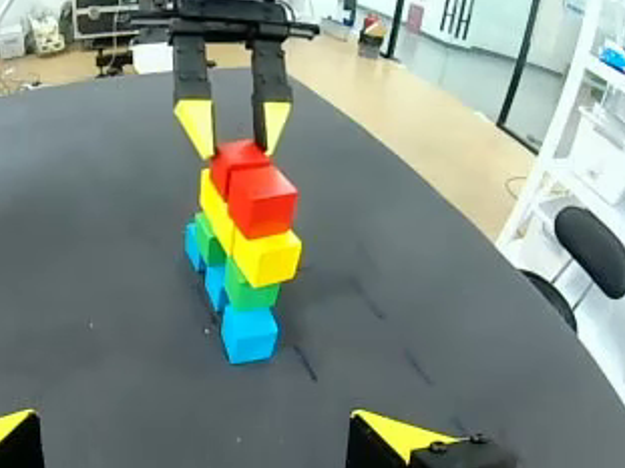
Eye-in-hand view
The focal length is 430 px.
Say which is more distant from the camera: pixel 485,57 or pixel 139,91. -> Pixel 485,57
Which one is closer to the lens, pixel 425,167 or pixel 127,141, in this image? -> Pixel 127,141
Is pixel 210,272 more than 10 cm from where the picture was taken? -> Yes
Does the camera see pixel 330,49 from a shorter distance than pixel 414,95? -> No
